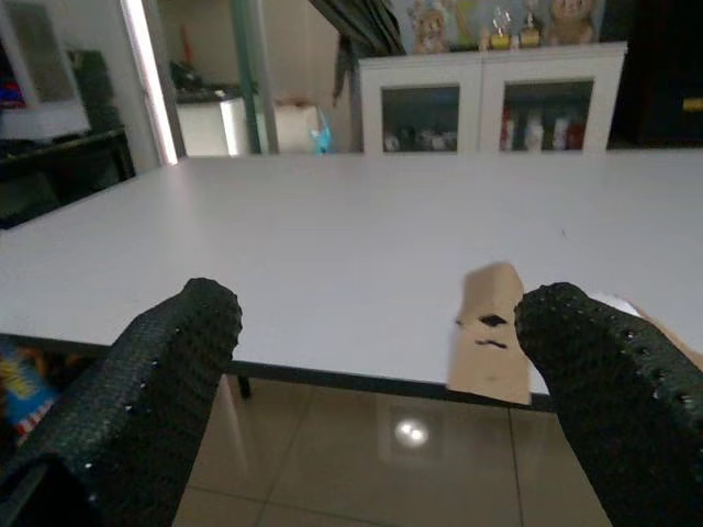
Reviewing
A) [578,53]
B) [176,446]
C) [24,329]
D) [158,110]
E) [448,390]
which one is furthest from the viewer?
[158,110]

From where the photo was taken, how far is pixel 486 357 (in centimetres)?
28.4

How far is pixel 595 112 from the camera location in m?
1.113

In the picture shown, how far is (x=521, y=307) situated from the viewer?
0.103 meters

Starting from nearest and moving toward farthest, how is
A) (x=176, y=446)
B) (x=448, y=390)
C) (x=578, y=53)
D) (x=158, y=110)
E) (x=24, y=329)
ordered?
(x=176, y=446) < (x=448, y=390) < (x=24, y=329) < (x=578, y=53) < (x=158, y=110)

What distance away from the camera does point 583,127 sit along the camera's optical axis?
1.154m

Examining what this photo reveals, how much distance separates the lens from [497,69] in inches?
43.75

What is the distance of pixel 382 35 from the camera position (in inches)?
51.55

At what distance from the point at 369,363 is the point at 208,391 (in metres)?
0.216

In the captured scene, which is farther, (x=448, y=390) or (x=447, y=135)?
(x=447, y=135)

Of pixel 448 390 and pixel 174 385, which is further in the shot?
pixel 448 390

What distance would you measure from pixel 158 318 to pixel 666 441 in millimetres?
81

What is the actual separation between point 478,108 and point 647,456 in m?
1.209

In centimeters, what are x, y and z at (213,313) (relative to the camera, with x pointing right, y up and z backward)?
(-2.8, -1.1, -8.9)

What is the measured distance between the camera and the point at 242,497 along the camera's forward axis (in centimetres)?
94.1

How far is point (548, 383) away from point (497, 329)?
0.222m

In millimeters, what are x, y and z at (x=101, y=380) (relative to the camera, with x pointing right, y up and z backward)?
(-36, -18, -63)

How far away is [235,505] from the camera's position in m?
0.925

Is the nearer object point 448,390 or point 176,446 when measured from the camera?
point 176,446

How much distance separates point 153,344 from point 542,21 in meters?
1.464

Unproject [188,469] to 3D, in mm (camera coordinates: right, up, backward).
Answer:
(-27, -36, -74)

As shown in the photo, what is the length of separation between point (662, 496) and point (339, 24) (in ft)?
4.724

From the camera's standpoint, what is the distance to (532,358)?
10.0cm
